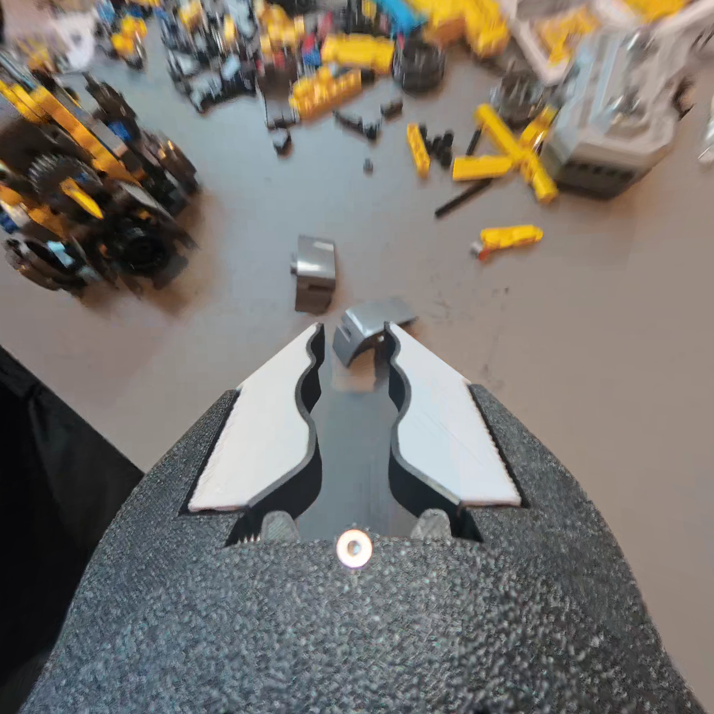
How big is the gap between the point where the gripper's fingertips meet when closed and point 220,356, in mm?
102

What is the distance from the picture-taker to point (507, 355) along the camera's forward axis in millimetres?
184

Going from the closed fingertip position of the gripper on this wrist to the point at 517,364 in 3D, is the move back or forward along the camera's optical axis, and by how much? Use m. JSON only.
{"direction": "forward", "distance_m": 0.030}

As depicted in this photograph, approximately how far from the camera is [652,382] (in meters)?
0.174

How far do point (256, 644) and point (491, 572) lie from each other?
0.037 metres

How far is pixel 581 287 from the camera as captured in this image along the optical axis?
190 mm

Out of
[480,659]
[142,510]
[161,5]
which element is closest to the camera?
[480,659]

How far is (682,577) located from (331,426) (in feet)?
0.638

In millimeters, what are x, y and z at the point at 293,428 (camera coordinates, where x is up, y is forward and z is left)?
(-19, 80, 17)

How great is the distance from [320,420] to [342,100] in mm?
251

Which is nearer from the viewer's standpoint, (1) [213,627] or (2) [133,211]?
(1) [213,627]

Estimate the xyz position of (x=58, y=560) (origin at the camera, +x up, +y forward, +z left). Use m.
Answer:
(-0.184, 0.271, 0.270)

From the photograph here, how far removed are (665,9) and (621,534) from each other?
385 mm

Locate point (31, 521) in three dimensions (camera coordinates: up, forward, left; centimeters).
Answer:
(-14.5, 26.3, 28.6)

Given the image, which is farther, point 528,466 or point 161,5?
point 161,5

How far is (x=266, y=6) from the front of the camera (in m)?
0.260

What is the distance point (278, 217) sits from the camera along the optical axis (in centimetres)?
22.0

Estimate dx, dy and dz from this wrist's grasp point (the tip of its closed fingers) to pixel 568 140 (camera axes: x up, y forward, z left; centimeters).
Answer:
(11.5, 2.6, -12.6)

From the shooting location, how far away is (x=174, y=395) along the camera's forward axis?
19.4cm

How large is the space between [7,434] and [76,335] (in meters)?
0.173

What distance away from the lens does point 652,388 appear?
17.3 cm

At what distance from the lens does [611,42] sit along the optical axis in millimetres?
187

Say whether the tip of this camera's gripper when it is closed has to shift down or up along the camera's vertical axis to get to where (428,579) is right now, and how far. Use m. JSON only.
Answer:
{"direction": "down", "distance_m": 0.050}

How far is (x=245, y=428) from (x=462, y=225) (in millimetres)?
196

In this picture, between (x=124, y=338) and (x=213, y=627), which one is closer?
(x=213, y=627)

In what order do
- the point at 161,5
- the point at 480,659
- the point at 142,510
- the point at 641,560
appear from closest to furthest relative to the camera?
the point at 480,659
the point at 142,510
the point at 641,560
the point at 161,5

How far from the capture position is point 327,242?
0.207 meters
